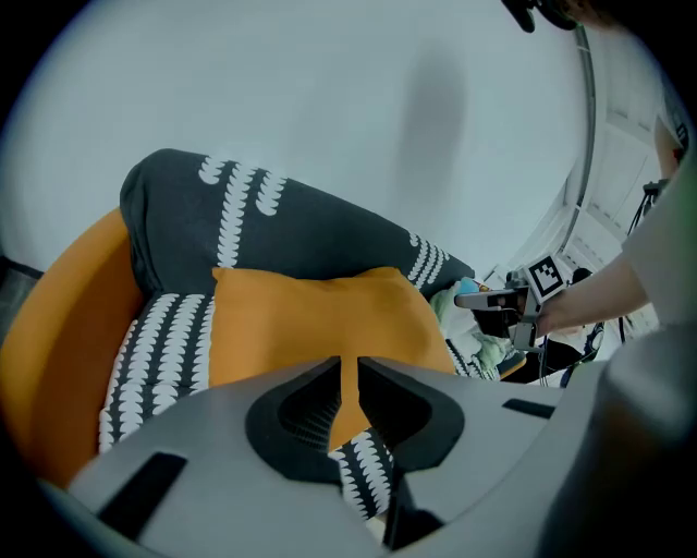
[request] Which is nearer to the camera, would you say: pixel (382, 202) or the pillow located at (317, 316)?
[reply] The pillow located at (317, 316)
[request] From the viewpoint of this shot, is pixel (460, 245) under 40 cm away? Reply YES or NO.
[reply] NO
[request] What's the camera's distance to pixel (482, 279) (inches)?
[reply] 45.2 in
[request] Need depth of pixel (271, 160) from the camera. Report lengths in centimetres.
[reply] 29.8 cm
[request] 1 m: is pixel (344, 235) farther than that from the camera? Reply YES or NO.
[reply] NO
